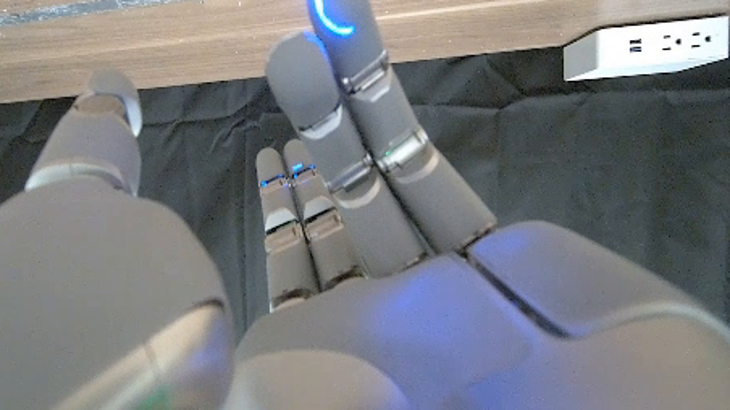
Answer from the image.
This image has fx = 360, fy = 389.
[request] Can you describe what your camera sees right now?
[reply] My grey robotic hand fills most of the view, with its jointed fingers extended and blue light showing on parts of it. Beyond it are a wooden surface along the top and a wrinkled dark cloth. A white unit with power outlets sits at the upper right.
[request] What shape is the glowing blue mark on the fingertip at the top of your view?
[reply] A curved arc
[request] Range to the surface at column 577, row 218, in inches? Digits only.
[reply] 23.9
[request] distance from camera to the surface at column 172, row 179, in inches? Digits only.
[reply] 21.8
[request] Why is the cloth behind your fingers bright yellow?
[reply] The cloth behind my fingers isn't yellow; it's dark, close to black.
